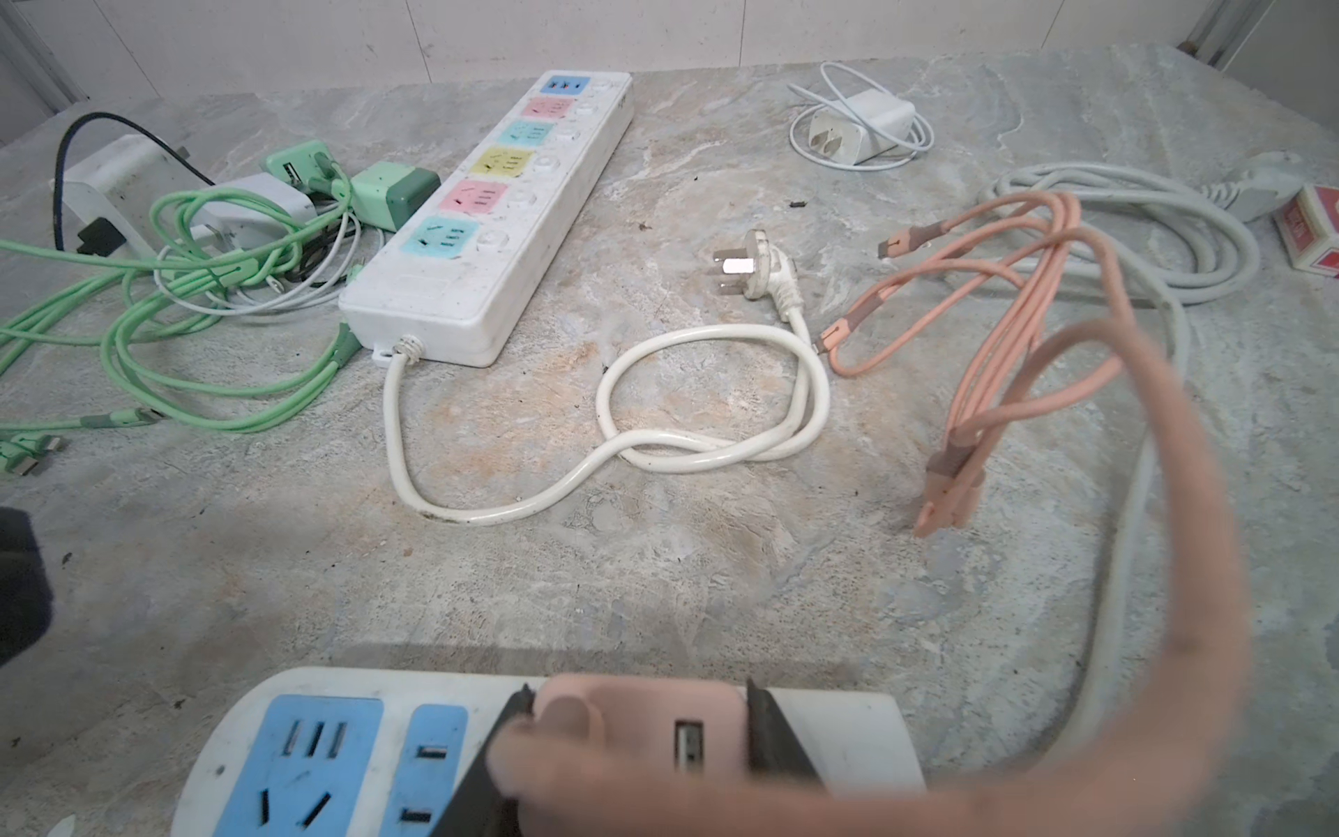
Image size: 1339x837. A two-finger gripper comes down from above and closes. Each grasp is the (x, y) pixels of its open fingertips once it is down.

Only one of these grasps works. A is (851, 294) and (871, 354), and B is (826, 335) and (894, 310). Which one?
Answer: A

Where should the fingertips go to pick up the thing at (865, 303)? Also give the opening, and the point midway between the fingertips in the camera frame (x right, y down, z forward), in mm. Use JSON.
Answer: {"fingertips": [[877, 276], [905, 348]], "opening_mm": 54, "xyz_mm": [127, -68, 242]}

